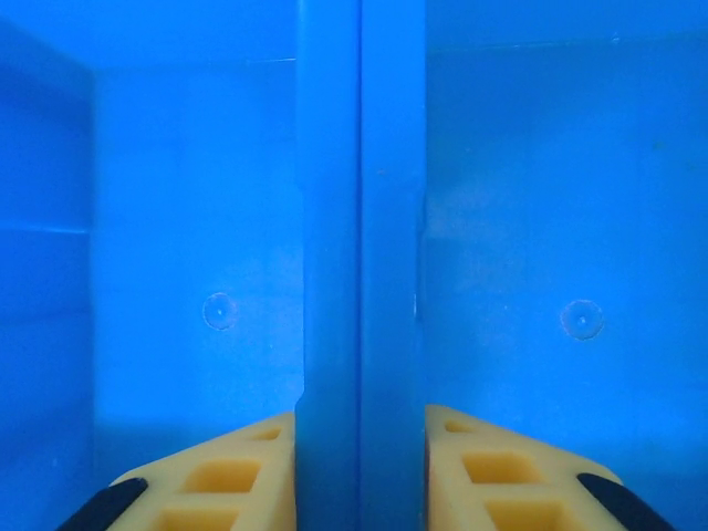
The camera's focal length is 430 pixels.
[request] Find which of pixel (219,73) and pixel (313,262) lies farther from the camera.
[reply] Pixel (219,73) is further.
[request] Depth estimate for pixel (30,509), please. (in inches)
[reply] About 6.4 in from the camera.
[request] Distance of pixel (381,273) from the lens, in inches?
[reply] That's 2.7 in.
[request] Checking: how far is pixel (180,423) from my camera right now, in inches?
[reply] Pixel (180,423) sits about 7.3 in away.
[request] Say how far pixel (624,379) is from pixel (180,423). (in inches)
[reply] Roughly 7.1 in.
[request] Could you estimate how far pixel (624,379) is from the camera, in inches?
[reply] Depth: 6.3 in.
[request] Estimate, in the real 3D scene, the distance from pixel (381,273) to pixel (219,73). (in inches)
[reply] Close to 5.9 in.
